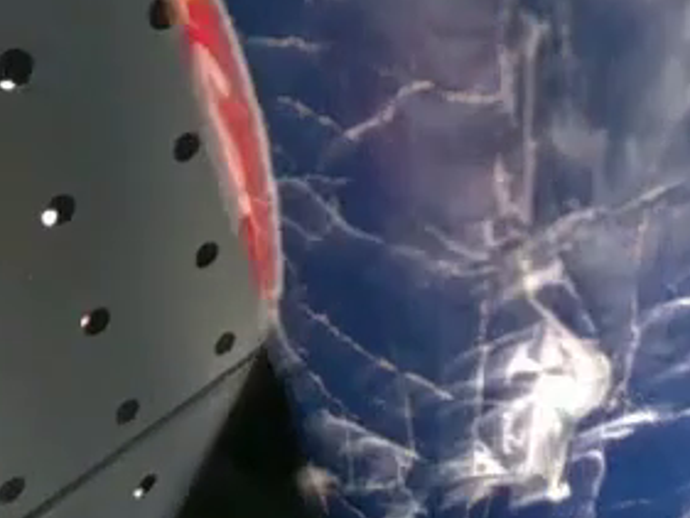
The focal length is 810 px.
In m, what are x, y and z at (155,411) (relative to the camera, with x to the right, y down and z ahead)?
(-0.039, 0.031, 0.170)

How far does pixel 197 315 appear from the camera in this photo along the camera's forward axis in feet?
0.555

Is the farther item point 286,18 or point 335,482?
point 335,482

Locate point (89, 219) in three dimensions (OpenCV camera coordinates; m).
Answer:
(-0.041, -0.006, 0.136)

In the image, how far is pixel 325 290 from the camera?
52mm

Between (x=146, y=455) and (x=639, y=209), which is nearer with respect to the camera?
(x=639, y=209)

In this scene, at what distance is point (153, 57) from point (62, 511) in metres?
0.087

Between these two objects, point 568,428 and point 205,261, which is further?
point 205,261

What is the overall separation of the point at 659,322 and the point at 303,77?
0.025m

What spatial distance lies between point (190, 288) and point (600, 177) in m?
0.129

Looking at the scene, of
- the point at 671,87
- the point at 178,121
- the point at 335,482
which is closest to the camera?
the point at 671,87

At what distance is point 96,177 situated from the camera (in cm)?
13.4

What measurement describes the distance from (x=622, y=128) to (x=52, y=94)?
9.9cm

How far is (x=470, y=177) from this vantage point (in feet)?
0.144

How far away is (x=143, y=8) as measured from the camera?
129 millimetres

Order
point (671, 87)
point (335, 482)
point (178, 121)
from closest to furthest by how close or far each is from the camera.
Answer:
point (671, 87) < point (335, 482) < point (178, 121)

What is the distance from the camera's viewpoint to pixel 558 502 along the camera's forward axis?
0.187 ft

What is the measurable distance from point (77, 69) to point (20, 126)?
0.012 metres

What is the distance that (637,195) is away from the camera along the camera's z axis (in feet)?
0.141

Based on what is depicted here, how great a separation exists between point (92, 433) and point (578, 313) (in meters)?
0.129

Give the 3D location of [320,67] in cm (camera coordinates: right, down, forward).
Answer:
(-0.1, -1.0, 4.3)

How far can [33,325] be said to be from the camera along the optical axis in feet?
0.444

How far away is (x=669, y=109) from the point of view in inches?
1.58
